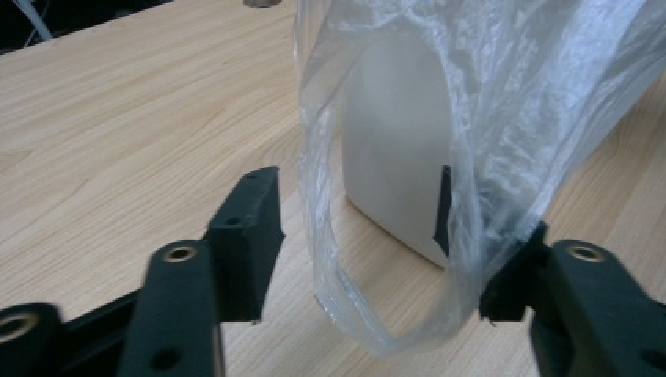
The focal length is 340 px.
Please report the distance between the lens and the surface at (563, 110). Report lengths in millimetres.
The depth is 78 mm.
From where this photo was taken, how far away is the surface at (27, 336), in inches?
Roughly 2.2 in.
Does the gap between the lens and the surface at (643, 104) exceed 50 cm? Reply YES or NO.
NO
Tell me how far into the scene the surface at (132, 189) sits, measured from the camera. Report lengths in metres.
Maybe 0.231 m.
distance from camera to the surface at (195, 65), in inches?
13.2 in.
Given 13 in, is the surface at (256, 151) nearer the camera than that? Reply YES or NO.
YES
